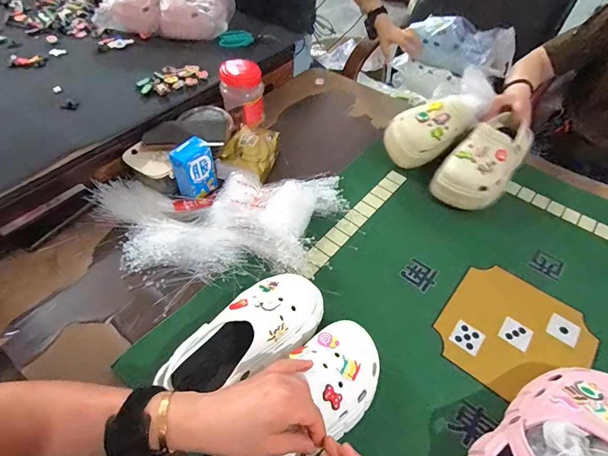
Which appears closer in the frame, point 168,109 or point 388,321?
point 388,321

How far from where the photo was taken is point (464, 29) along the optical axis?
114.5 centimetres

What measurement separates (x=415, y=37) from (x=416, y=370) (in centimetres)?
108.4

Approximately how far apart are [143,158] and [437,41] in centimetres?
98.1

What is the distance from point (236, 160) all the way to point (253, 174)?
47 mm

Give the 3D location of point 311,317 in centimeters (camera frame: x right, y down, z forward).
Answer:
(1.0, 12.8, 50.3)

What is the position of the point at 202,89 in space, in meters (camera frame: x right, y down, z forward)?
(-0.220, -0.300, 0.790)

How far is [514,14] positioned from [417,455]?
137.3 centimetres

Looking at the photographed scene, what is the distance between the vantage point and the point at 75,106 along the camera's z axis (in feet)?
2.33

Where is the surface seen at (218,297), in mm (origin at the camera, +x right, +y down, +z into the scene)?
(-139, 114, 581)

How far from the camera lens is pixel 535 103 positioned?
3.366 feet

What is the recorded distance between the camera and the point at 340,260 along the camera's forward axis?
2.072 ft

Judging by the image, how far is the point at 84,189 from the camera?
2.219ft

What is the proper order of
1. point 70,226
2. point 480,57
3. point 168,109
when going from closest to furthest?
point 70,226 < point 168,109 < point 480,57

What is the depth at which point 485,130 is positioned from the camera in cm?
72.0

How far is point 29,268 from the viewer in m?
0.61

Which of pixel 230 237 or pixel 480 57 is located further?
pixel 480 57

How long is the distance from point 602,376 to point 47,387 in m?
0.64

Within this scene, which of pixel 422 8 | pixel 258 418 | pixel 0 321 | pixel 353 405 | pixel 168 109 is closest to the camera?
pixel 258 418

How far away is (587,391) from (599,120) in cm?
73.0

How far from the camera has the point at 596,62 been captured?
89.9 centimetres

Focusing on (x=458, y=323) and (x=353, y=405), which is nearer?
(x=353, y=405)

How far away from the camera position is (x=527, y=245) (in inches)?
27.76
